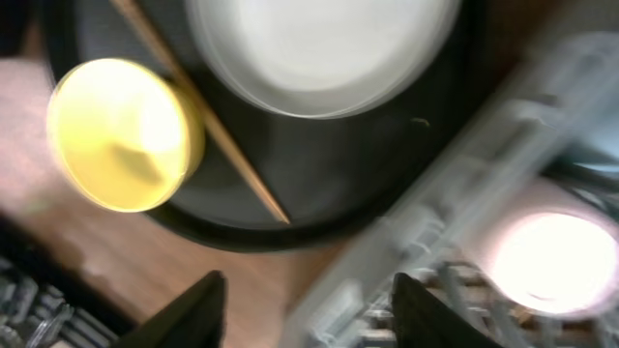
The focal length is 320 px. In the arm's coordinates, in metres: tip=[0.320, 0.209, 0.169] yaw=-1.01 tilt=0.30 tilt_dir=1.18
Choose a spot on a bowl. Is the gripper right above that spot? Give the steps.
Bowl: at (122, 135)
Where the gripper would land: (345, 174)
Gap right in the picture ≈ -0.212 m
Gap up in the picture ≈ 0.031 m
Picture right, in the arm's axes = (cos(yaw), sin(yaw)) = (cos(-1.01), sin(-1.01)) = (0.532, -0.847)
Picture up, in the arm's axes = (-sin(yaw), cos(yaw)) = (0.847, 0.532)
Move = gap right × picture right + gap up × picture up = -0.212 × (0.532, -0.847) + 0.031 × (0.847, 0.532) = (-0.087, 0.196) m
New position = tip + move = (0.320, 0.209) + (-0.087, 0.196) = (0.233, 0.405) m
Length of the move = √((-0.087)² + 0.196²) = 0.214 m
Lined up (within 0.02 m)? 0.214 ≥ 0.02, so no
